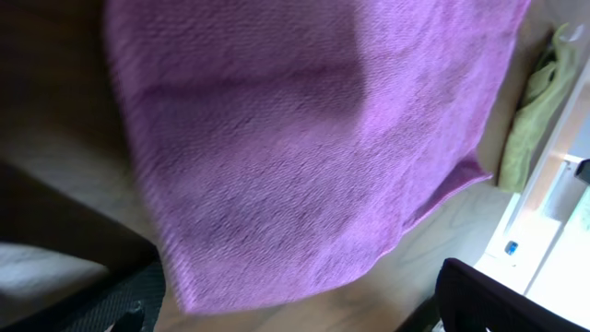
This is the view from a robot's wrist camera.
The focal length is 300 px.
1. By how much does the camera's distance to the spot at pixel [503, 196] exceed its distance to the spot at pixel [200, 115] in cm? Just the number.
60.9
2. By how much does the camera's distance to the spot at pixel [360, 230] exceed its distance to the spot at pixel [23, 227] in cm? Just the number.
10.9
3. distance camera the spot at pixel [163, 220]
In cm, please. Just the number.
8.4
